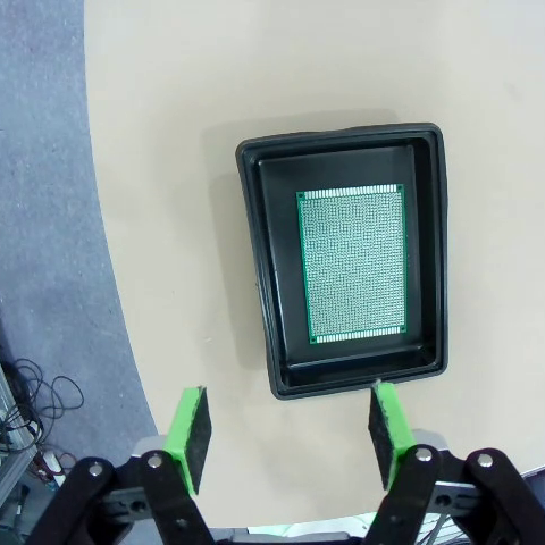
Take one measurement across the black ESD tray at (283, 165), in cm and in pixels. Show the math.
Real size ≈ 13.2 cm
Edge pixels: (257, 270), (446, 243)
Size in the image = √((446 - 257)² + (270 - 243)²) = 191 px
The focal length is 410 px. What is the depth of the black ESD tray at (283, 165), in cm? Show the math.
Distance = focal length · real size / size in the image = 410 · 13.2 / 191 = 28.3 cm
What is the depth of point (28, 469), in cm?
142.8
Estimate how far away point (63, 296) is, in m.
1.19
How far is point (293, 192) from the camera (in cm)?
28.5
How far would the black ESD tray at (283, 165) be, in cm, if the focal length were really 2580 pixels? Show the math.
Distance = focal length · real size / size in the image = 2580 · 13.2 / 191 = 178.3 cm
